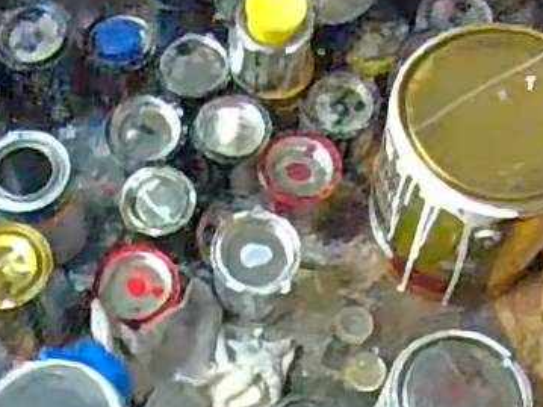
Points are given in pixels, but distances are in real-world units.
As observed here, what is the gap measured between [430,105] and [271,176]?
7.37 inches

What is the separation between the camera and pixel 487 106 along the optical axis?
2.194ft

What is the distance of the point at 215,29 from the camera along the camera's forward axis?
2.849ft

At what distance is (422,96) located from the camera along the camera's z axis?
0.674 meters

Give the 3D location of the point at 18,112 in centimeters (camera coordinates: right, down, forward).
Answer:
(-23.8, -8.5, 83.7)

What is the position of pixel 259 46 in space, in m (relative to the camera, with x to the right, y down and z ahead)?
(-0.011, -0.135, 0.774)

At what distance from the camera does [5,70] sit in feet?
2.725

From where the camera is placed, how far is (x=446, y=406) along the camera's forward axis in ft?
2.148

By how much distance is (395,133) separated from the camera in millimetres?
673

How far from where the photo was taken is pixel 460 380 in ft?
2.159

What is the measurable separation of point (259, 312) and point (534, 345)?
24.4cm

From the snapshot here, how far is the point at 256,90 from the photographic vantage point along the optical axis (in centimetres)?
83.2

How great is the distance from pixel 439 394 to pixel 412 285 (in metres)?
0.183

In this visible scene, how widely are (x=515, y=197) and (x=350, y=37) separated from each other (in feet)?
0.964

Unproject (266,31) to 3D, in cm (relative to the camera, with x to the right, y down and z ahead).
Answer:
(-0.4, -14.8, 78.0)

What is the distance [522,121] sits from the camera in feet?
2.170

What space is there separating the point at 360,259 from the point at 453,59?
0.227 m
